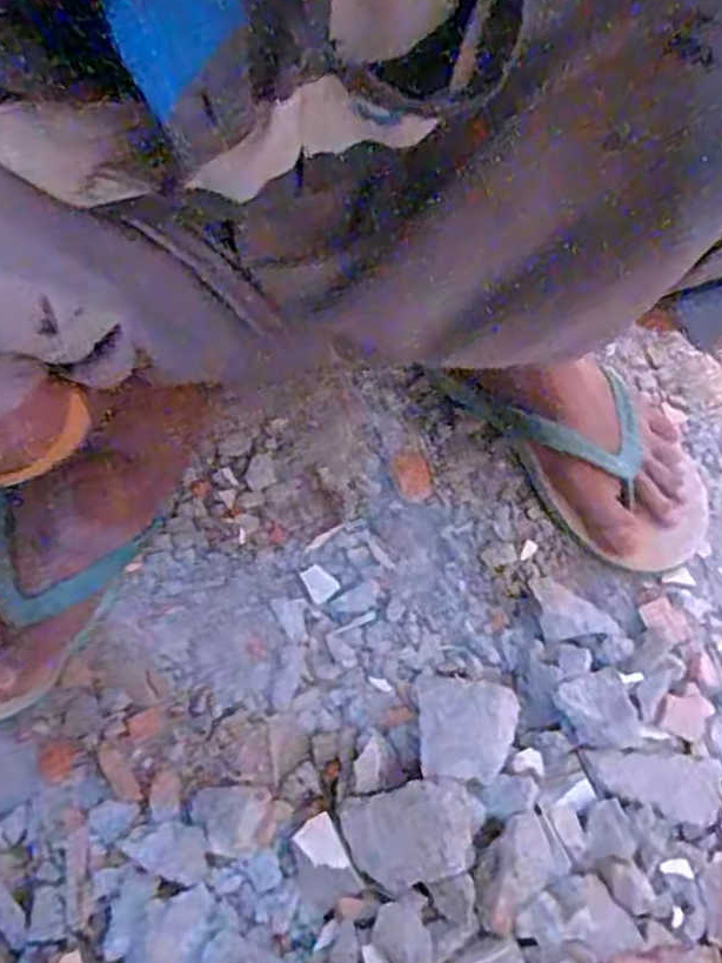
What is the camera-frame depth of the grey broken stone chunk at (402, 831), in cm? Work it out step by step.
Opposite edges: (338, 819), (485, 819)
True size across the line of sight ≈ 8.1 cm
Size in pixels = 485 - 338 = 147 px
Focal length ≈ 810 px
Depth = focal length × true size / size in pixels = 810 × 8.1 / 147 = 44.6 cm
